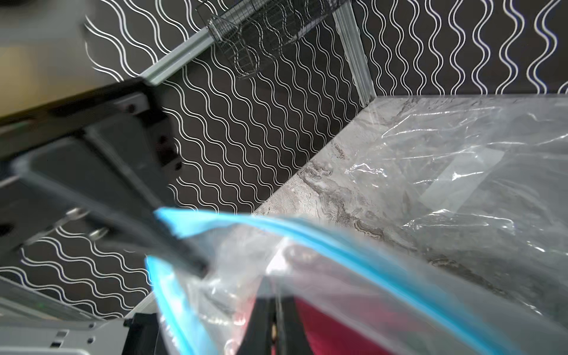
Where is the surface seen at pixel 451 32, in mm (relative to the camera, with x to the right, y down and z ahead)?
(384, -288, 432)

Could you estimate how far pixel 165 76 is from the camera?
17.10 inches

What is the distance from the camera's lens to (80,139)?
0.281ft

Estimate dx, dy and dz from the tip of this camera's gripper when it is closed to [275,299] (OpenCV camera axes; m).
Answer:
(-0.001, -0.006, -0.019)

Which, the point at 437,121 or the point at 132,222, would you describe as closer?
the point at 132,222

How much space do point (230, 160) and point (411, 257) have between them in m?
0.457

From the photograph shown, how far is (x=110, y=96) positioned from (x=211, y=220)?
3.46 inches

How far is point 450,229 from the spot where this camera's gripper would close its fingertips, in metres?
0.320

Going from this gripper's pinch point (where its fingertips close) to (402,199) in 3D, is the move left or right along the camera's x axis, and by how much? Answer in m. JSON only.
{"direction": "right", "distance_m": 0.229}

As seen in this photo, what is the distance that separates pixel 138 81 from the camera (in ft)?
0.392

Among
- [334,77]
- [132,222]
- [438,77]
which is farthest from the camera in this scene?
[334,77]

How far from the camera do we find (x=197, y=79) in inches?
18.85

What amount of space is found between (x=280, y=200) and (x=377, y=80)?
49.1 centimetres

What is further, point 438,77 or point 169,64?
point 438,77

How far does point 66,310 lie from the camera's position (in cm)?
47.1

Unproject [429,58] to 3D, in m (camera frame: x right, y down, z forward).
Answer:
(0.384, -0.270, 0.497)

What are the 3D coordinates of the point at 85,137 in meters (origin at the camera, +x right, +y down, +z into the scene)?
(-0.084, -0.015, 0.087)

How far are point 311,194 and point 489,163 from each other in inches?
12.59

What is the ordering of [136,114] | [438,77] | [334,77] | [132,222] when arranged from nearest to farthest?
1. [132,222]
2. [136,114]
3. [438,77]
4. [334,77]

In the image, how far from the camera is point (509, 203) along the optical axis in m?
0.275

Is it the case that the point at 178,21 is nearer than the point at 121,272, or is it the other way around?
the point at 178,21

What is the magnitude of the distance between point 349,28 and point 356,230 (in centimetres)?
55.8

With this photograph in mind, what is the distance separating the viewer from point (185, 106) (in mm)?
485

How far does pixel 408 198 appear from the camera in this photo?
356mm

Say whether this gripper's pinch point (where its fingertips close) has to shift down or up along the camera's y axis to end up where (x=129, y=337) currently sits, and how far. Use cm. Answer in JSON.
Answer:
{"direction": "down", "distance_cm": 14.9}

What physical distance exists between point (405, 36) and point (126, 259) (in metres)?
0.888

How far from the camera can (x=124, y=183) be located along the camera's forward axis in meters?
0.086
